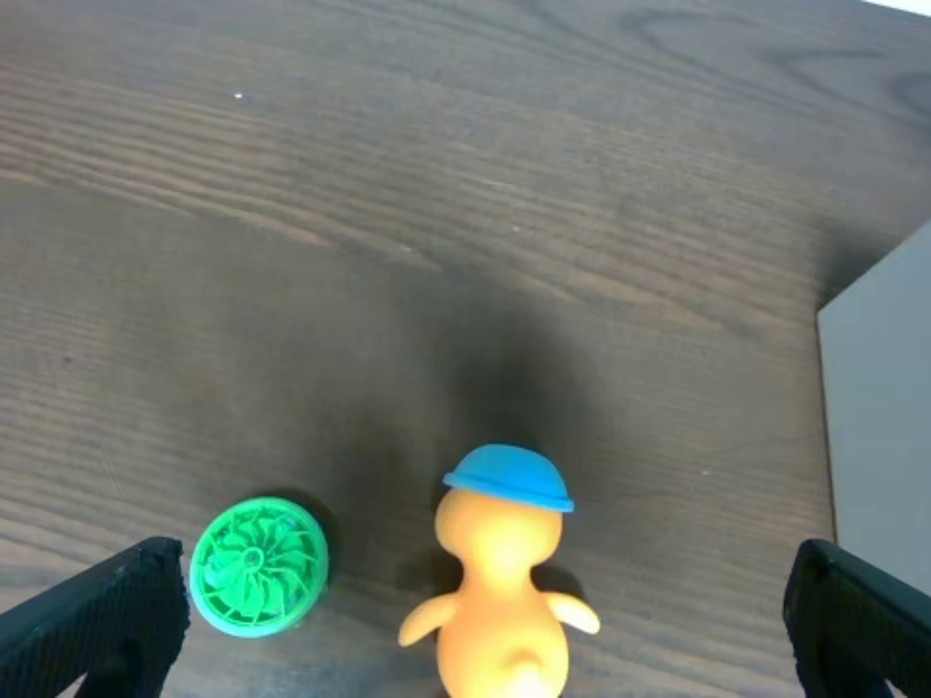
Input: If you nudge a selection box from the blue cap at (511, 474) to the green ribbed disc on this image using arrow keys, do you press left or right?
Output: left
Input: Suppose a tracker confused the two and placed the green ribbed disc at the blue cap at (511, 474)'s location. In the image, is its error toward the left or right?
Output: right
